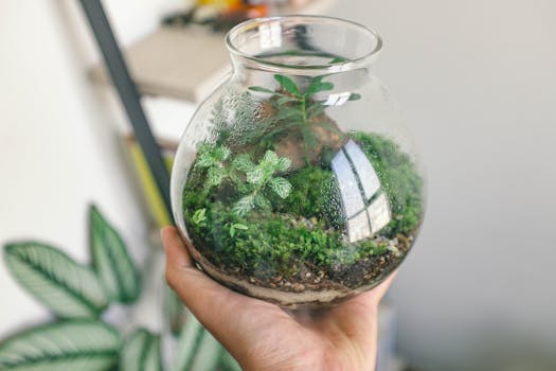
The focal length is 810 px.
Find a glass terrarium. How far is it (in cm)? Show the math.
Pixel: (299, 166)
Opposite edges: (294, 306), (301, 16)
Span in pixels = √((301 - 294)² + (306 - 16)²) = 290 px
Real span ≈ 17.0 cm
Depth = focal length × real span / span in pixels = 810 × 17.0 / 290 = 47.5 cm
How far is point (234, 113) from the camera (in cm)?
48.2
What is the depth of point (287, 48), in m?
0.528
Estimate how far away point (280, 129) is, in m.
0.469
